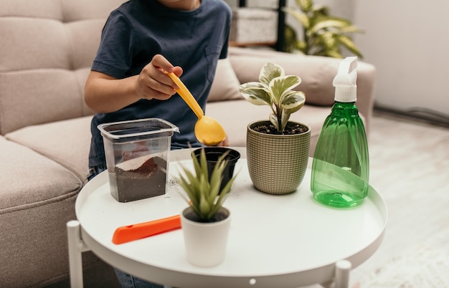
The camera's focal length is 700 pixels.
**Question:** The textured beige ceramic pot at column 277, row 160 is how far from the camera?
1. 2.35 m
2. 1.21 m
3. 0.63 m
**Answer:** 2.

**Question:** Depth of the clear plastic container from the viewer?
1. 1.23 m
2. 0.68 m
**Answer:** 1.

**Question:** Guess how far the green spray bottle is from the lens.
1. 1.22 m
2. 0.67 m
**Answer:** 1.

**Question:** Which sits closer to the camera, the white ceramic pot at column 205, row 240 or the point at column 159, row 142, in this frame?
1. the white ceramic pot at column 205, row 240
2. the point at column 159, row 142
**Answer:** 1.

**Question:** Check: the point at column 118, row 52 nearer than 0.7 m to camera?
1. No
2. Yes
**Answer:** 1.

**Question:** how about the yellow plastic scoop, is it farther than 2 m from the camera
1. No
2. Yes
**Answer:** 1.

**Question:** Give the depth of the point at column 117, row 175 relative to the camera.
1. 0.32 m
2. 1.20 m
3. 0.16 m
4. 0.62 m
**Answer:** 2.

